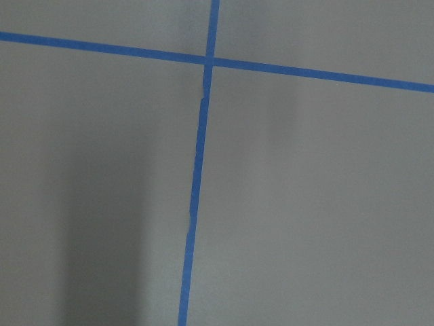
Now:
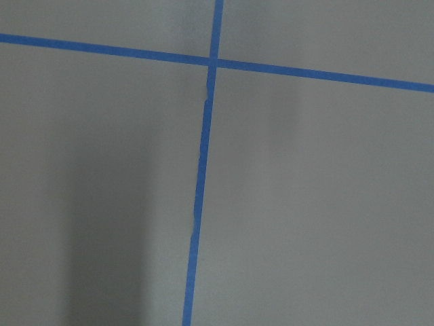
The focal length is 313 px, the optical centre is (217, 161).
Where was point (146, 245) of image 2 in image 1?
[142, 243]
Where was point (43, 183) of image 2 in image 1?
[39, 181]
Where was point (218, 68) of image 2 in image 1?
[214, 67]
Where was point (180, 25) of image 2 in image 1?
[176, 24]
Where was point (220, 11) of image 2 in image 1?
[217, 9]
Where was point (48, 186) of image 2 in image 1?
[44, 184]
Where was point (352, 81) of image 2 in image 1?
[348, 80]
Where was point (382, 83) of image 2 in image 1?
[378, 82]
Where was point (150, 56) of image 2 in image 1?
[146, 54]
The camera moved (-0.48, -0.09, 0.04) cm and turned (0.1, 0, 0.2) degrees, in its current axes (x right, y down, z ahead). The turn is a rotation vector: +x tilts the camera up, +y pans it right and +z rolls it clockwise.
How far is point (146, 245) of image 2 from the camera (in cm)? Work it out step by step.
Same point in image 1: (142, 243)
Lens distortion: small
With the camera's turn undone = (142, 243) rotated by (-0.1, 0, -0.2) degrees = (142, 244)
Shift in x = 142 - 146 = -4 px, too small to triangulate
Depth ≈ 37.0 cm
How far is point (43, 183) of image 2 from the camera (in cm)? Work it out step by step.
Same point in image 1: (39, 181)
Lens distortion: small
With the camera's turn undone = (39, 181) rotated by (-0.1, 0, -0.2) degrees = (39, 182)
Shift in x = 39 - 43 = -4 px, too small to triangulate
Depth ≈ 35.9 cm
